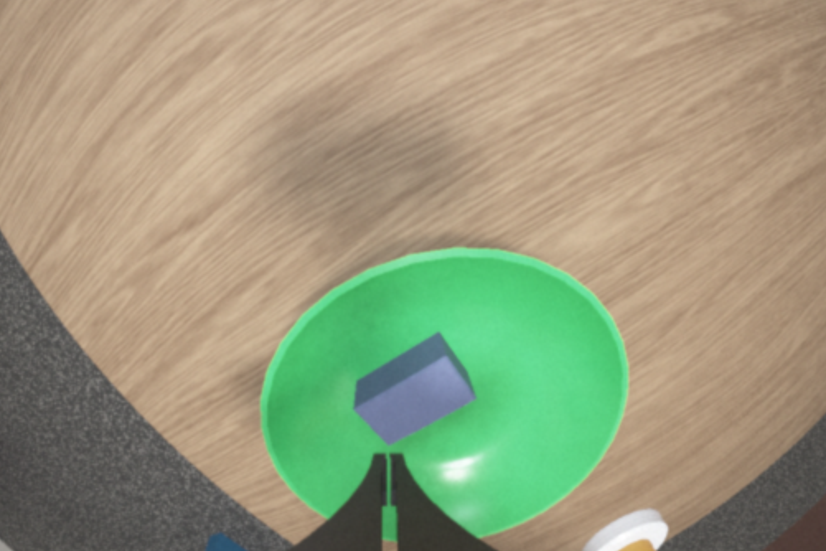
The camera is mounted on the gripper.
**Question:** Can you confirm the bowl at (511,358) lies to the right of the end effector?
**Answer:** Yes

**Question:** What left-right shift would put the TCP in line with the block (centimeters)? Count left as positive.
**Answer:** -1.2

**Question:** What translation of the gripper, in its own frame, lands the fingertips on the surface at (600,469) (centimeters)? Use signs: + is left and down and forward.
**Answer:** (-15.9, +10.9, +8.5)

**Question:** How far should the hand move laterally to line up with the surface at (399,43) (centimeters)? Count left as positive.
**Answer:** -0.6

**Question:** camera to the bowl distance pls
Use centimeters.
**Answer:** 19.7

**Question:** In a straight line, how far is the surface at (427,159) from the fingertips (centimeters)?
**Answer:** 12.3

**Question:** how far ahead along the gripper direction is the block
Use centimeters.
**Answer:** 5.2

